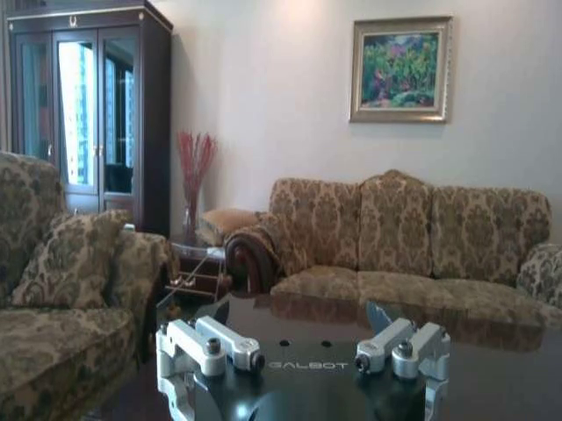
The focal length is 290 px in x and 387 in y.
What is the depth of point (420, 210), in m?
2.168
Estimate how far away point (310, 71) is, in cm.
261.0
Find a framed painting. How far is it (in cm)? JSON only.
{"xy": [400, 54], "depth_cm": 241.8}
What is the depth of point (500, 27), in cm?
226.0
